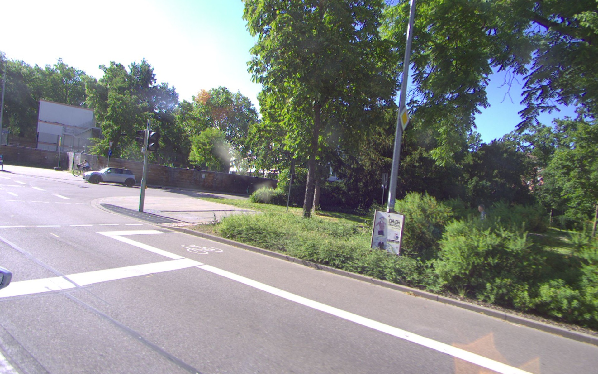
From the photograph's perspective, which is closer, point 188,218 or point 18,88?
point 188,218

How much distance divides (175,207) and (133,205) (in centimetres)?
186

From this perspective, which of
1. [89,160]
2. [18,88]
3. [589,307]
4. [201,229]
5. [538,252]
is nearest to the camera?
[589,307]

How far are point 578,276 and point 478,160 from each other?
1488 inches

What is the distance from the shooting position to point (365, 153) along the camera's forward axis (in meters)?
25.3

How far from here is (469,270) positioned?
5634 millimetres

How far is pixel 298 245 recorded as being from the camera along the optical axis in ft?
24.1

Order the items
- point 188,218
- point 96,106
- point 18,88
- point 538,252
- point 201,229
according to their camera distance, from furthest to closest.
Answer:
point 96,106 > point 18,88 > point 188,218 > point 201,229 > point 538,252

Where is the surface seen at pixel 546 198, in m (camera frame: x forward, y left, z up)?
(47.98, -38.36, -0.41)

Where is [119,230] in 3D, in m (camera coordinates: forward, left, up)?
(8.02, 4.72, -0.88)

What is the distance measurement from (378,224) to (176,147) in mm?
65246

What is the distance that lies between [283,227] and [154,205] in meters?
9.69

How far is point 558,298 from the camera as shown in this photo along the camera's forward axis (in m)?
4.90

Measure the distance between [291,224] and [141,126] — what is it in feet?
92.8

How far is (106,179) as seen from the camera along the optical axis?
2502 centimetres

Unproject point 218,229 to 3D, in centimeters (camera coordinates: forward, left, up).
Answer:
(937, 249, -100)

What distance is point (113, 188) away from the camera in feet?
74.5

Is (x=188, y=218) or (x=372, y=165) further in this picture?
(x=372, y=165)

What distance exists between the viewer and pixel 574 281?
546 centimetres

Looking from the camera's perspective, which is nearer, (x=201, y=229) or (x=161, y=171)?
(x=201, y=229)

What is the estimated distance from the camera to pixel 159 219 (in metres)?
10.8

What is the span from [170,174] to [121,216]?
2567cm

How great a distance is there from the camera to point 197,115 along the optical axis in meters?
56.4
